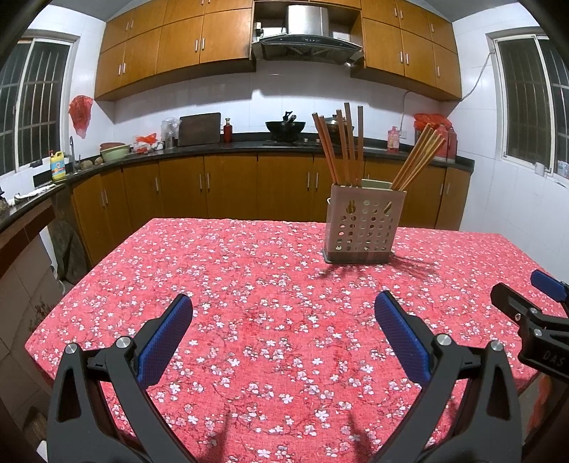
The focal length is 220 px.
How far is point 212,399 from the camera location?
15.9 centimetres

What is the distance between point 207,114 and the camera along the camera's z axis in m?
1.741

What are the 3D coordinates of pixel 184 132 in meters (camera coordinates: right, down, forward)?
(-0.933, -0.929, 1.763)

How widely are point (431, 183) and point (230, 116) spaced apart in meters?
1.876

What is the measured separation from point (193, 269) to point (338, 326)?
255 mm

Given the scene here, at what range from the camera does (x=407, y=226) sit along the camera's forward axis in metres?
1.666

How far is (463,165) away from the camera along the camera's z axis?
1.461 meters

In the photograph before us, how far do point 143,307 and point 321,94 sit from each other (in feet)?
6.830

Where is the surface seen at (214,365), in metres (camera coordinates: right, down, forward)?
(-0.075, 0.145, 0.196)

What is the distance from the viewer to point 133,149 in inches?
67.64

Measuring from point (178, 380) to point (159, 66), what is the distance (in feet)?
6.868

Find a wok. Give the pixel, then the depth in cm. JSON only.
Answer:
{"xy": [285, 126], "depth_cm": 149.8}

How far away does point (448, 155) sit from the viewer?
1.597m

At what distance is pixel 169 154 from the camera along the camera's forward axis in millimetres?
1379

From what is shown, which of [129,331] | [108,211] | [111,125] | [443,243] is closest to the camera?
[129,331]

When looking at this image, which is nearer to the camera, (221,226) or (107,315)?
(107,315)

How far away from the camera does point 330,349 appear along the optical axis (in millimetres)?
223

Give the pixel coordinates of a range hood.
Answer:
(308, 37)

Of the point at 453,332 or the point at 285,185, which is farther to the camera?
the point at 285,185
